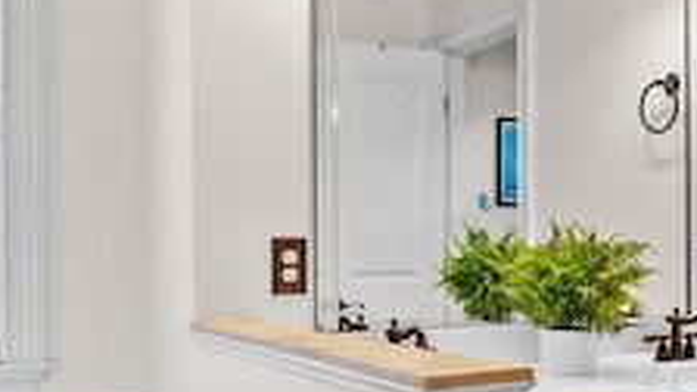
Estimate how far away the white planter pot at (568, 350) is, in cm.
235.4
